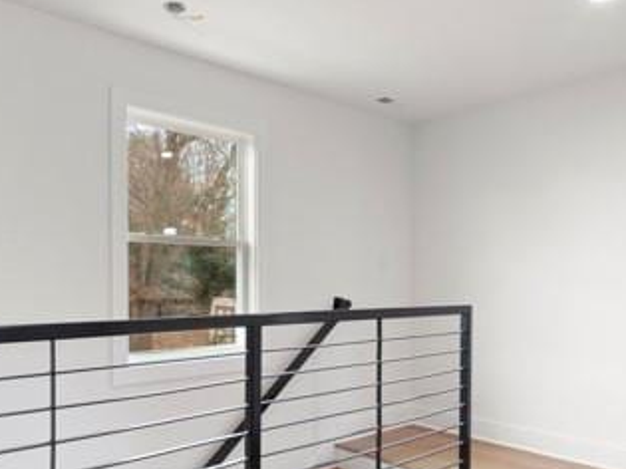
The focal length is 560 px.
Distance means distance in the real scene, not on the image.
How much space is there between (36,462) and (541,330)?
318 centimetres

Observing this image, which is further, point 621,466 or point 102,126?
point 621,466

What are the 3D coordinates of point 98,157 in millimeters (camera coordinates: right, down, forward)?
(-1105, -386, 2783)

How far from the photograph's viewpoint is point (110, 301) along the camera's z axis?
9.05ft

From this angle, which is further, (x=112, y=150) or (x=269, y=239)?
(x=269, y=239)

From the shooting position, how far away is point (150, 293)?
3.01 metres

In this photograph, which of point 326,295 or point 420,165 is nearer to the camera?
point 326,295

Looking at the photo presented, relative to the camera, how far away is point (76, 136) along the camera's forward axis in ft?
8.90

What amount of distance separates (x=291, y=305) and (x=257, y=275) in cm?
35

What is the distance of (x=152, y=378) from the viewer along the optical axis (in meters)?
2.83

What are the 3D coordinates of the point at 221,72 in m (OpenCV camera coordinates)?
(-0.56, -0.95, 3.37)

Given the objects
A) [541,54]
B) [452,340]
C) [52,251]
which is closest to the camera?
[52,251]

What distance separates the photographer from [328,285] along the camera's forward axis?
12.8 feet

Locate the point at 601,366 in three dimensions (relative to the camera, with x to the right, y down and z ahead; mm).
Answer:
(1746, 830, 3576)

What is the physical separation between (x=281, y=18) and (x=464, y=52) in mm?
1099

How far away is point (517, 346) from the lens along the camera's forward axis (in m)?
3.94

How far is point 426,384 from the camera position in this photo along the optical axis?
437 centimetres

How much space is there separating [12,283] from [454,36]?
252 centimetres

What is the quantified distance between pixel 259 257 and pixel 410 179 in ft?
5.62

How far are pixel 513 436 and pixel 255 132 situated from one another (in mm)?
2684

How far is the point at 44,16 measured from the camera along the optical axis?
8.66 ft

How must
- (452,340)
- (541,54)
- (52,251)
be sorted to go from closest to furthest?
(52,251) < (541,54) < (452,340)

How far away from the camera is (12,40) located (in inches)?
99.2
